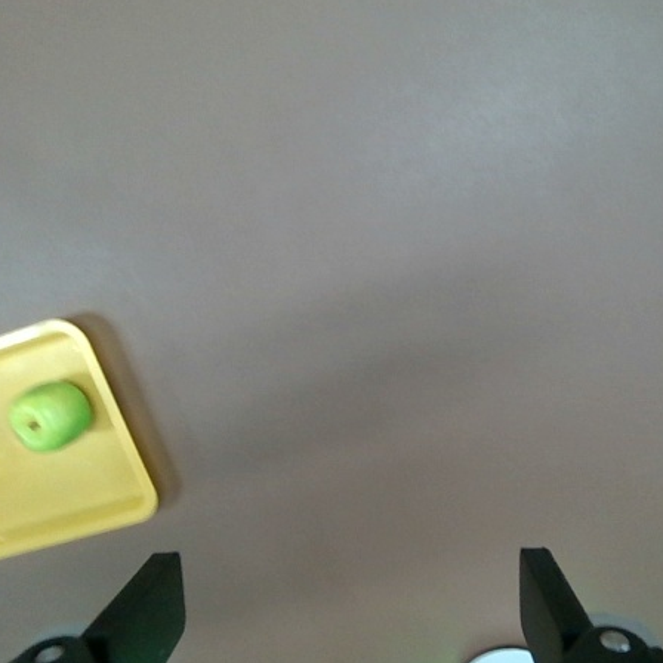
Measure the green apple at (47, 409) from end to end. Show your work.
Real size ≈ 7.3 cm
Edges: (33, 388), (69, 442)
Size in pixels = √((69 - 33)² + (442 - 388)²) = 65 px
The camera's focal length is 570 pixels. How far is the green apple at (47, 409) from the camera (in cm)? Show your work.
Distance from the camera = focal length × real size / size in pixels = 570 × 7.3 / 65 = 64.0 cm
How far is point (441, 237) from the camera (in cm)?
61.5
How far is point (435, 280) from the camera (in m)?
0.63
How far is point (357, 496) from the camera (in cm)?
70.5
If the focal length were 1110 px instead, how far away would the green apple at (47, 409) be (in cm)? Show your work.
Distance from the camera = focal length × real size / size in pixels = 1110 × 7.3 / 65 = 124.7 cm
